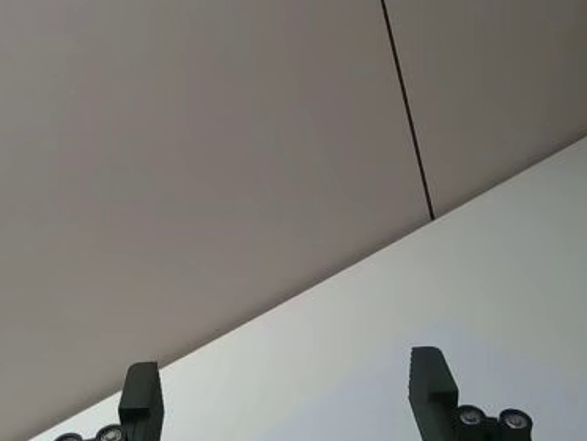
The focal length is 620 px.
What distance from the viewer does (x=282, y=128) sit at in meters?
0.54

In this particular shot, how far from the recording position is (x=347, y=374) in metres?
0.45

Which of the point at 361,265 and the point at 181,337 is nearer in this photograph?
the point at 181,337

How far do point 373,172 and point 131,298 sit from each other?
0.838ft

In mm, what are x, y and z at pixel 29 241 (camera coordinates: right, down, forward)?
(-192, 16, 442)

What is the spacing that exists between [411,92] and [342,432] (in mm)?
341

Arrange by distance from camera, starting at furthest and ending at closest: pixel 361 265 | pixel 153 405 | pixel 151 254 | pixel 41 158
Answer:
1. pixel 361 265
2. pixel 151 254
3. pixel 41 158
4. pixel 153 405

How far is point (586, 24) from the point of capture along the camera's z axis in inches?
28.38

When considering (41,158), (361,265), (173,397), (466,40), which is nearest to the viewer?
(41,158)

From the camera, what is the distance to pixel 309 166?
558 mm

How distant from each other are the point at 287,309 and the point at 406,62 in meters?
0.26

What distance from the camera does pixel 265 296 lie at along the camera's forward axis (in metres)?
0.56

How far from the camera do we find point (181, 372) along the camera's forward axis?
0.49m

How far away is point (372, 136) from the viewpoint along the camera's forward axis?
0.59m

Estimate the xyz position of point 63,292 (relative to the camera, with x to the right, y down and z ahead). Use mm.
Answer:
(-173, 54, 462)

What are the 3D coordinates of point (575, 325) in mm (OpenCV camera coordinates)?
(190, 70, 438)

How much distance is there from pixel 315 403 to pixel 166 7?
30.8 cm

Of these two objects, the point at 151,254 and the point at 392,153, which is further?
the point at 392,153

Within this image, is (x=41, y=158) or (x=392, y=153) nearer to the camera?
(x=41, y=158)

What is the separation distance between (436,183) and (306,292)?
0.620 ft

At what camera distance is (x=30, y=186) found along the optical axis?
17.10 inches

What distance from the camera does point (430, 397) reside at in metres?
0.17

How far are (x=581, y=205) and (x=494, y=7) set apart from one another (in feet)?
0.72
